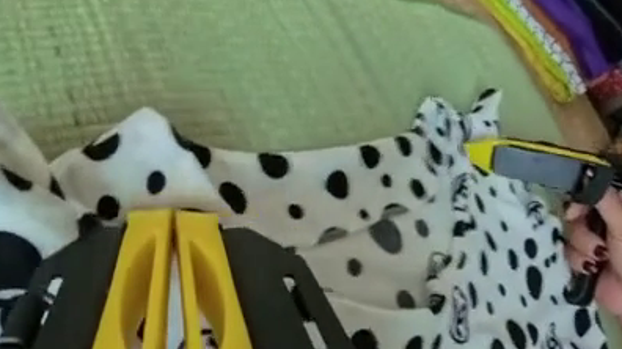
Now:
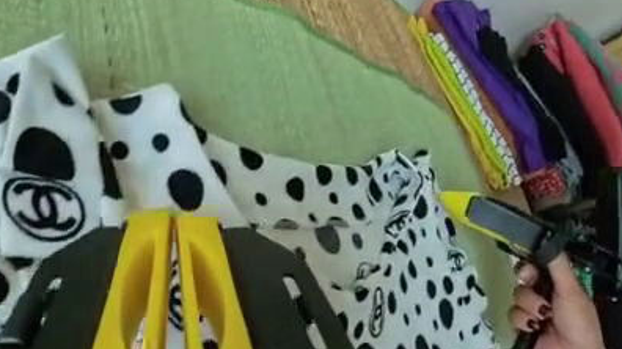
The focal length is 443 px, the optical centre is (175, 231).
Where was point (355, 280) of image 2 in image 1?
[427, 281]
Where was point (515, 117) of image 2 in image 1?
[565, 17]
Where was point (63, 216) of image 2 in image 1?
hidden
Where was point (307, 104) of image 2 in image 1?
[330, 68]
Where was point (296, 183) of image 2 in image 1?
[336, 177]
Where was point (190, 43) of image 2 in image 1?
[169, 36]
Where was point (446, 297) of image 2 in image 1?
[531, 263]
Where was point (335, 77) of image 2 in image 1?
[358, 24]
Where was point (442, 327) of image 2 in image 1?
[530, 300]
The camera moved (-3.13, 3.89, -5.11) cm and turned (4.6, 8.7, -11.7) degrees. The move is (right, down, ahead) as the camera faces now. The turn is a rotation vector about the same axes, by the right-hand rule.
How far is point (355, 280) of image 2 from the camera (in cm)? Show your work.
Match in image 1: (427, 281)
Lens distortion: too large to triangulate
Depth: about 31.5 cm
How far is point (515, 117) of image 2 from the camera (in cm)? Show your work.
Match in image 1: (565, 17)
Lens distortion: too large to triangulate
Depth: about 62.8 cm
